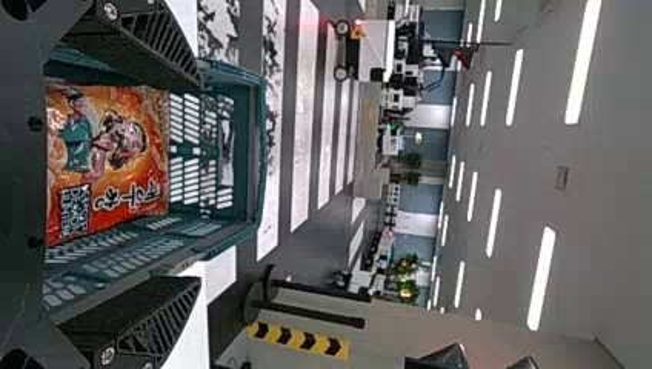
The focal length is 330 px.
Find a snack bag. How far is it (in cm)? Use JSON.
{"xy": [106, 120], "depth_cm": 33.7}
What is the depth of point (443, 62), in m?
5.920
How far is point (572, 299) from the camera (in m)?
3.064
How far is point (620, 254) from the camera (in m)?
2.501
